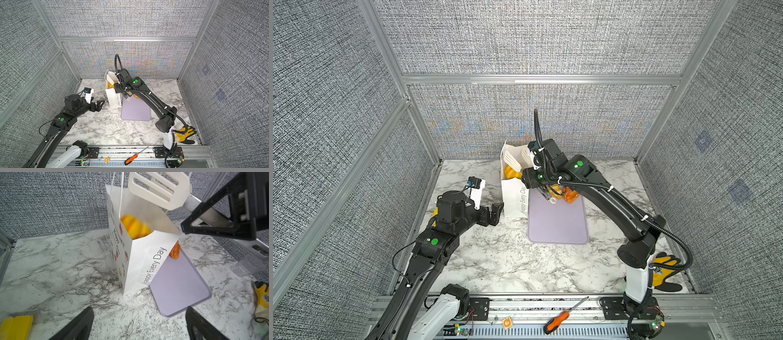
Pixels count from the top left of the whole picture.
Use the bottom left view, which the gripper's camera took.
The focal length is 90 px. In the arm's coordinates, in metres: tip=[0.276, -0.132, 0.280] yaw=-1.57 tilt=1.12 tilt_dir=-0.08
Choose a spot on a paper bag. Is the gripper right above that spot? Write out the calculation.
Paper bag: pixel (145, 259)
Spot straight below the gripper: (124, 328)
Offset right in the image ≈ 0.031 m
Offset up in the image ≈ 0.119 m
Image right, in the arm's axes = (cos(yaw), sin(yaw)) = (cos(-1.57), sin(-1.57)) = (0.001, -1.000)
Image up, in the arm's axes = (-sin(yaw), cos(yaw)) = (1.000, 0.001)
Move = offset right × image right + offset up × image up = 0.031 × (0.001, -1.000) + 0.119 × (1.000, 0.001) = (0.119, -0.031) m
Target = tip + move = (0.276, -0.132) + (0.119, -0.031) = (0.395, -0.163) m
Length of the move = √(0.119² + (-0.031)²) = 0.123 m
Lined up (within 0.02 m)? 0.123 ≥ 0.02, so no
